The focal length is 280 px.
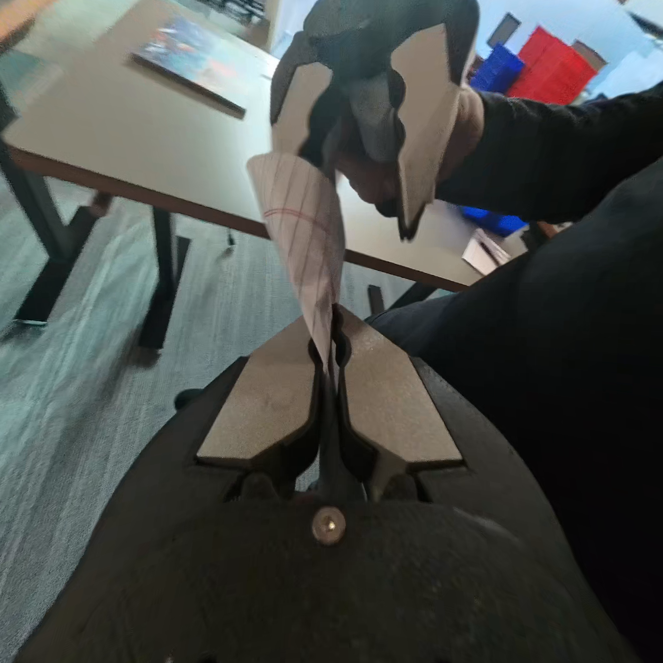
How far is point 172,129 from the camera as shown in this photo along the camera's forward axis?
1.606 ft

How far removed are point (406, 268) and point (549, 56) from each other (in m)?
4.24

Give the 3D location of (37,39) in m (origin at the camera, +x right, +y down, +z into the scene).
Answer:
(-1.622, -1.611, 1.533)

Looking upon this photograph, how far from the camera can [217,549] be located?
0.154 ft

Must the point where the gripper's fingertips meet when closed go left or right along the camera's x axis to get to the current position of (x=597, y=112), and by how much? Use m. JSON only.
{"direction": "right", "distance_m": 0.234}

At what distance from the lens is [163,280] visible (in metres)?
1.04

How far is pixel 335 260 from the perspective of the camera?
0.12m

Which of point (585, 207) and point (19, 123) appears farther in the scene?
point (19, 123)

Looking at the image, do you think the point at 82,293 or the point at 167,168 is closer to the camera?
the point at 167,168

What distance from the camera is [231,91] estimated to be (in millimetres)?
620

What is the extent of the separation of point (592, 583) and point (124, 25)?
1051 millimetres

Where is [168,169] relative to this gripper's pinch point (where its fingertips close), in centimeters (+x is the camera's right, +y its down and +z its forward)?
(-25.8, -24.3, 28.9)

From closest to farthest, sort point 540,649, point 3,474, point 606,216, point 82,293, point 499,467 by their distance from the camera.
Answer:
point 540,649, point 499,467, point 606,216, point 3,474, point 82,293

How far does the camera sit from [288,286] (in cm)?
140.5

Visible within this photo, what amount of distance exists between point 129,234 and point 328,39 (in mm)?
1377

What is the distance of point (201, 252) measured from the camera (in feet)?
4.24

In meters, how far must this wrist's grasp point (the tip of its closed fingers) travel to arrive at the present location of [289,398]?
0.08

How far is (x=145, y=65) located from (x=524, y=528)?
85.1 centimetres

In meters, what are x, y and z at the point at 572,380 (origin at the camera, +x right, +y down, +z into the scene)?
(0.135, 0.027, 0.156)

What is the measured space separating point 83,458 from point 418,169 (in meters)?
1.09

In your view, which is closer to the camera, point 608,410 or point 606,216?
point 608,410

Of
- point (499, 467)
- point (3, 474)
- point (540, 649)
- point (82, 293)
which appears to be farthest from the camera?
point (82, 293)

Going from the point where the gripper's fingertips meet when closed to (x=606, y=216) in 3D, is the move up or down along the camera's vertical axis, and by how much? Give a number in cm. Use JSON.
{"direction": "up", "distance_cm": 6.4}

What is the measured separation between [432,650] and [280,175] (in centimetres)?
12.5

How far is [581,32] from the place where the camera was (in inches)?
136.19

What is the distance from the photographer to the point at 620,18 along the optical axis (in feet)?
11.09

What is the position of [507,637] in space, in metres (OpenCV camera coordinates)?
(0.024, 0.042, 0.039)
